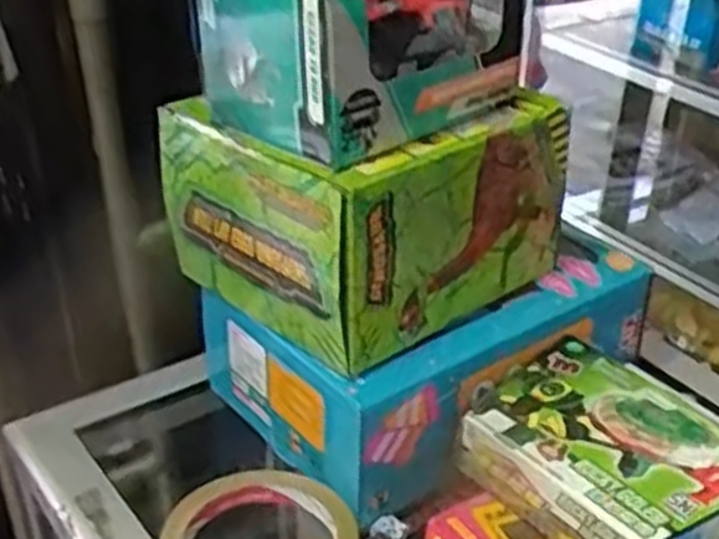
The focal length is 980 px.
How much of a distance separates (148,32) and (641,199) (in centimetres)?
234.8

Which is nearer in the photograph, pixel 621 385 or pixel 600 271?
pixel 621 385

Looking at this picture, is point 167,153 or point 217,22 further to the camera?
point 167,153

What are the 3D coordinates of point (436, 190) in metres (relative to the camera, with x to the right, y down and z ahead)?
(0.036, -0.037, 0.463)

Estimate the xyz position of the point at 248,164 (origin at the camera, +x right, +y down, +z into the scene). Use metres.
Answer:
(-0.052, -0.050, 0.479)

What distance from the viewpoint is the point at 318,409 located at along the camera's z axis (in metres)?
0.50

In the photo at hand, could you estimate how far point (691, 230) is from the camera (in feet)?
4.15

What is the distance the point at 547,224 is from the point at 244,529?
1.134ft

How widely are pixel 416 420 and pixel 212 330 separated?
15.5cm

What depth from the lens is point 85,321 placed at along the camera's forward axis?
3.063 ft

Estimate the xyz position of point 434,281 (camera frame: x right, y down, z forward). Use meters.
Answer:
(0.037, 0.006, 0.489)

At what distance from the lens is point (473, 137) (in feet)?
1.56

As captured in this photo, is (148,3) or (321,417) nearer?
(321,417)

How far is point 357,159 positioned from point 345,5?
68 mm

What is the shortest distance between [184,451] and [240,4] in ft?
1.00

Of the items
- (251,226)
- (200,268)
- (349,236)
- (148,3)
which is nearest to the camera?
(349,236)

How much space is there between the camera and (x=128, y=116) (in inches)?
28.09

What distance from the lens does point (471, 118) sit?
49.5 centimetres

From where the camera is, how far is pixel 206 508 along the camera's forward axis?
50.0cm

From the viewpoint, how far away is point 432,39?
1.618ft

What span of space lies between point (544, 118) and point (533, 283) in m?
0.10

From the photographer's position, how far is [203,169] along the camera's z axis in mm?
502

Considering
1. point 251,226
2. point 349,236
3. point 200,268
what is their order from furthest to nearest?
point 200,268, point 251,226, point 349,236
